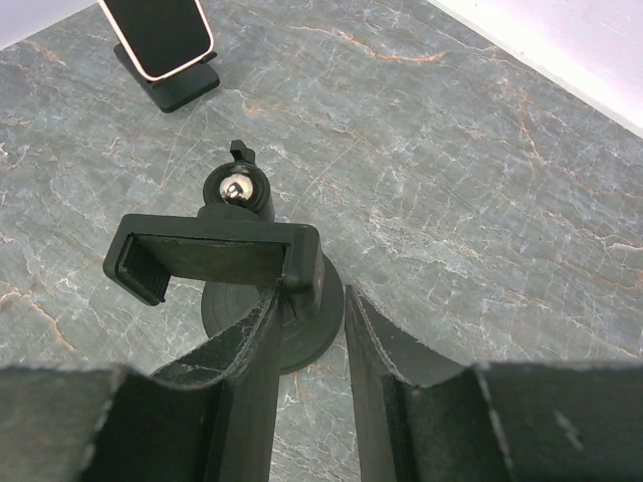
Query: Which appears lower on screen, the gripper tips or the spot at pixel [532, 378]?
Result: The spot at pixel [532, 378].
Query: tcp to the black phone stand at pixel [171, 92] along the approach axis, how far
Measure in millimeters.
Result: Around 294 mm.
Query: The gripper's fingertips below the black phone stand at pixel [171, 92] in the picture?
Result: Yes.
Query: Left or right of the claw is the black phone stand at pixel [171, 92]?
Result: Left.
